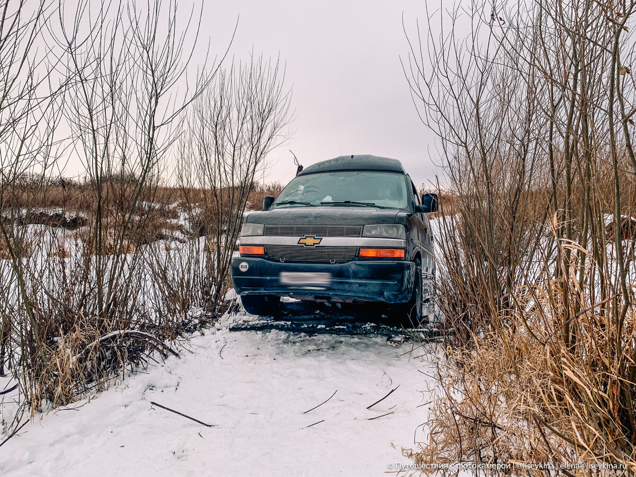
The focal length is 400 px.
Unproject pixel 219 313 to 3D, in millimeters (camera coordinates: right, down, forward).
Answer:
(-1302, 988, 5242)

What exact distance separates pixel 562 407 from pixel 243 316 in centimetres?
384

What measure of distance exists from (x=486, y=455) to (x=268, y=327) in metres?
2.88

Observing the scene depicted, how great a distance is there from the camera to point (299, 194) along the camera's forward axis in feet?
15.7

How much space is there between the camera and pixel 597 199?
1.89 metres

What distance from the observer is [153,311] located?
16.4 feet

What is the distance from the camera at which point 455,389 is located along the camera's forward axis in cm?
274

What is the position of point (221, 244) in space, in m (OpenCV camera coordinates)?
(-1.42, 0.08, 5.88)

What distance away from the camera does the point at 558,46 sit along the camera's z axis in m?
2.41

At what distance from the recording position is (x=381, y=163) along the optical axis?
16.6 ft

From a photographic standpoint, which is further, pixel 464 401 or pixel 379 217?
pixel 379 217

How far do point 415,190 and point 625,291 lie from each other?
391cm

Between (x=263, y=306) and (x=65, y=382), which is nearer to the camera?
(x=65, y=382)

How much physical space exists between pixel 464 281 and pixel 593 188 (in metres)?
1.79

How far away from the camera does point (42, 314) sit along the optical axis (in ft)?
10.4

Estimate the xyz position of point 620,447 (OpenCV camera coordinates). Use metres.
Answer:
(1.31, 0.90, 1.72)

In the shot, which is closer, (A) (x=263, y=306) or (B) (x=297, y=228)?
(B) (x=297, y=228)

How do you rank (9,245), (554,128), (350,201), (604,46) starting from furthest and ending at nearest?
(350,201) > (554,128) > (9,245) > (604,46)

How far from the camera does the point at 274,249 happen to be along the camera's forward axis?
12.8 ft

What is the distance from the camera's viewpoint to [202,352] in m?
3.96

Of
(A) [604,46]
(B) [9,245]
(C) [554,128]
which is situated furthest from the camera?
(C) [554,128]

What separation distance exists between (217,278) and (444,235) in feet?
10.2

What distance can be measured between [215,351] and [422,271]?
2241mm
